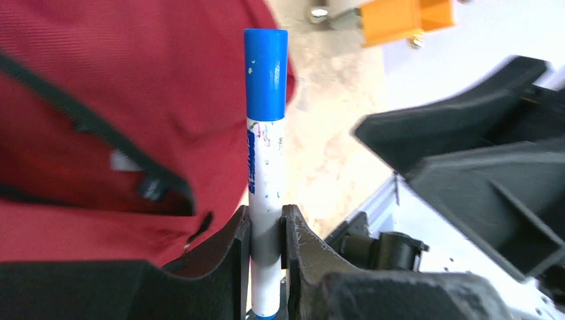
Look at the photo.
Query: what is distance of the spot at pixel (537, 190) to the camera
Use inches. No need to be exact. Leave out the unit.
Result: 5
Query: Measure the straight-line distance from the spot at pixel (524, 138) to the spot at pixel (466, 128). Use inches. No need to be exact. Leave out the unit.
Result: 1
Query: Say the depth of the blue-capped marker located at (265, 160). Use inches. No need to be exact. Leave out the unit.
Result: 4
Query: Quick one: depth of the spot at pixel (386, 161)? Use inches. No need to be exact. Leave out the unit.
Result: 6
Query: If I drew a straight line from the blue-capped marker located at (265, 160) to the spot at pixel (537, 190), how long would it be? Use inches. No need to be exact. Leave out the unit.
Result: 5
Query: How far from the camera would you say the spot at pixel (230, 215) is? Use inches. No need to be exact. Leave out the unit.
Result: 12
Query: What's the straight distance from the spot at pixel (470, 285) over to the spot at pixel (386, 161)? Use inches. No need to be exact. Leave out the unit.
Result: 5
